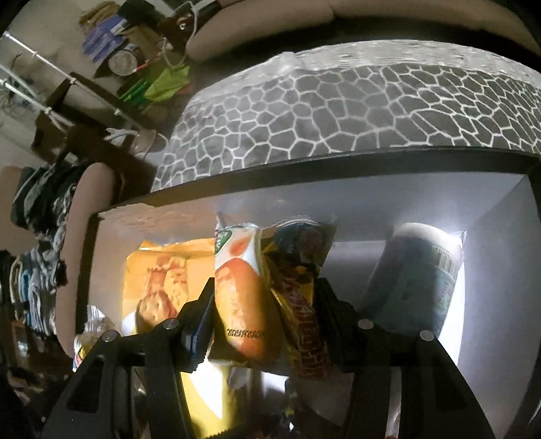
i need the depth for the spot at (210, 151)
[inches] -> 11.3 in
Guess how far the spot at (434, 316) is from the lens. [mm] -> 81 mm
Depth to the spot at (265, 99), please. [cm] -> 27.8 cm
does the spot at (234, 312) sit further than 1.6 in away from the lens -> yes
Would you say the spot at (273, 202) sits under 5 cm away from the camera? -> no
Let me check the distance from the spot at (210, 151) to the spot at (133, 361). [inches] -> 10.9 in
